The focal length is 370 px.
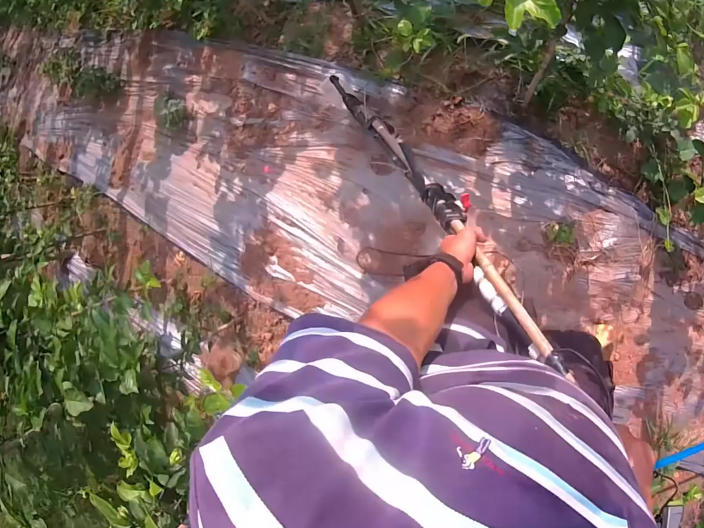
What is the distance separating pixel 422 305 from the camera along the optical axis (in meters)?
0.440

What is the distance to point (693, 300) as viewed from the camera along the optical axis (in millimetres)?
961

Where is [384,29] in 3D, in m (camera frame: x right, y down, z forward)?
(0.087, -0.935, 1.264)

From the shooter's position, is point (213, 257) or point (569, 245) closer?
point (569, 245)

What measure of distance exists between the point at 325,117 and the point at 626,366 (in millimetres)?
1567

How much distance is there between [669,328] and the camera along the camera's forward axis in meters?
1.004

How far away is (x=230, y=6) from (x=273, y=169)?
1.019m

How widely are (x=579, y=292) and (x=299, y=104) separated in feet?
4.386

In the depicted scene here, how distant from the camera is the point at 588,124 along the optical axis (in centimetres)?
110.7

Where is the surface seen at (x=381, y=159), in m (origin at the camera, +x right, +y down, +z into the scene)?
(0.100, -0.382, 1.320)

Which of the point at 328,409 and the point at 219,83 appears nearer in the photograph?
the point at 328,409

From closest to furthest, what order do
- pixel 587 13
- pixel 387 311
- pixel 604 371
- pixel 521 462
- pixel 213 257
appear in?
pixel 521 462, pixel 387 311, pixel 587 13, pixel 604 371, pixel 213 257

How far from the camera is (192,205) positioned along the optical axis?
5.054 ft

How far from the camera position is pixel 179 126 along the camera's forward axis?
1.615m

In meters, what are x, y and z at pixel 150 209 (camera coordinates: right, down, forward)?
(-1.030, -0.258, 1.649)

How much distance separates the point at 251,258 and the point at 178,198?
50.6 cm

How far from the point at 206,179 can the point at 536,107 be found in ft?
4.535

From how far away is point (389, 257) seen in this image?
1300 mm

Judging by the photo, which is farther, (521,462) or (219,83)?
(219,83)

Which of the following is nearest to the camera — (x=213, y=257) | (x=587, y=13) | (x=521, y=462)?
(x=521, y=462)

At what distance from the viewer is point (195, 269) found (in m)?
1.576

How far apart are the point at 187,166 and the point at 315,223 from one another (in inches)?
29.18

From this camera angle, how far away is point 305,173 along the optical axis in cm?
142.3
